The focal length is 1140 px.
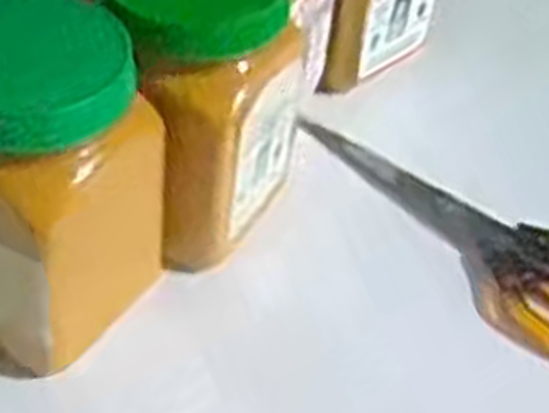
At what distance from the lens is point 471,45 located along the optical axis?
0.636 m

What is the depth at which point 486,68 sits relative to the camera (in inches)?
24.98

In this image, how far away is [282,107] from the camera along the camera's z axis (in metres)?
0.418

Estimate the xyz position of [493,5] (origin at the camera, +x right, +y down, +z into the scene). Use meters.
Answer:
(0.120, -0.110, 0.627)

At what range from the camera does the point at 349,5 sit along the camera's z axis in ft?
1.543

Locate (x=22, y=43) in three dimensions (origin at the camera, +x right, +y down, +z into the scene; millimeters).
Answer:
(-74, -48, 333)

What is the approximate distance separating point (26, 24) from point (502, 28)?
0.355m

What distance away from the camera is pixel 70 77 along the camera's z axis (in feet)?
1.110

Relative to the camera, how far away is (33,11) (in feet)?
1.099

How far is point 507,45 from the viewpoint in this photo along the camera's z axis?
62.5 centimetres

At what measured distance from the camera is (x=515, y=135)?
63.2 cm

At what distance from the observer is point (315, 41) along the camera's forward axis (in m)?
0.482

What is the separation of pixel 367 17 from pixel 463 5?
0.175m

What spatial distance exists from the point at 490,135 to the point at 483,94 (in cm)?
2.3

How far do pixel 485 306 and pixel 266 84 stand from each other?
0.115 metres

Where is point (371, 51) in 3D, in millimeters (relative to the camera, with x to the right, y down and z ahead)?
(42, -67, 494)
